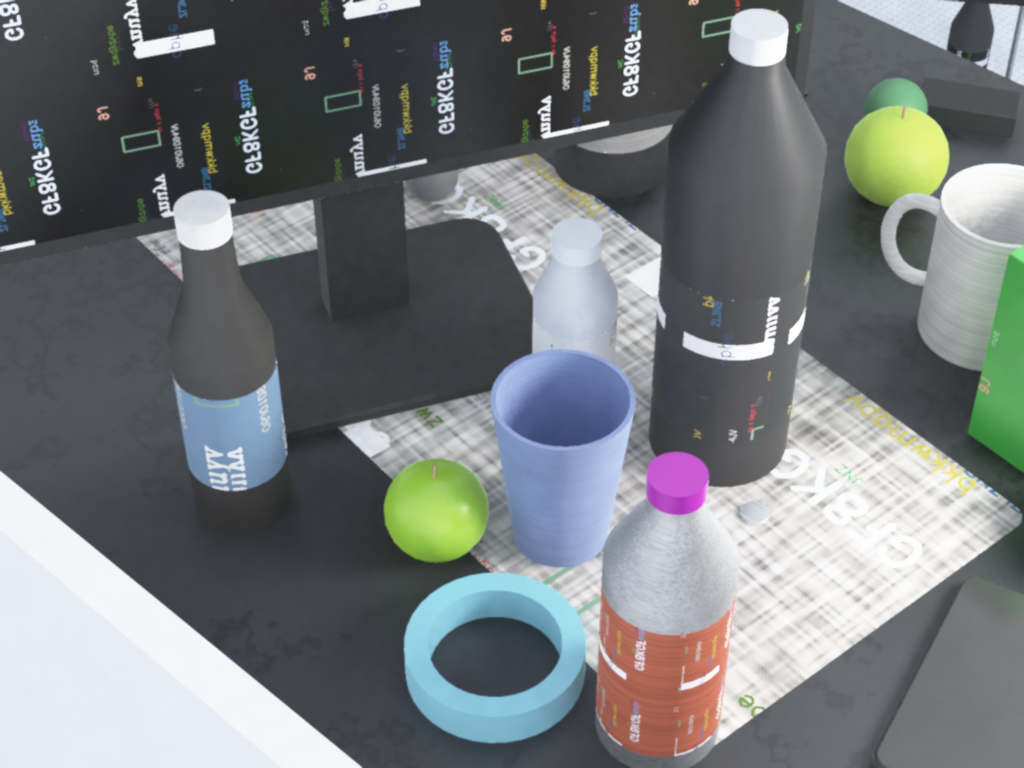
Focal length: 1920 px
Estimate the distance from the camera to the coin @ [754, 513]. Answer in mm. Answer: 1182
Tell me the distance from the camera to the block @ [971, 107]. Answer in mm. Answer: 1457
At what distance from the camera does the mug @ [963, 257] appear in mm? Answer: 1224
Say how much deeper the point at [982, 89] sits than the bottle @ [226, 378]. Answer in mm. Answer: 392
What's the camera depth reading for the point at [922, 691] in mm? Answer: 1077
